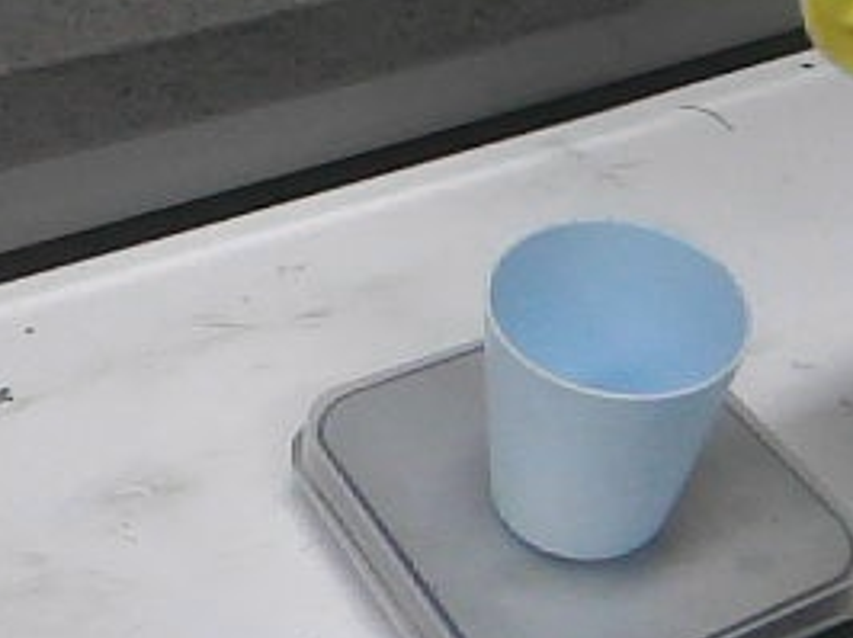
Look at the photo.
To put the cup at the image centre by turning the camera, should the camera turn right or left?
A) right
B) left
A) right
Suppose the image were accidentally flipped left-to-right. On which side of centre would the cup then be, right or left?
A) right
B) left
B) left
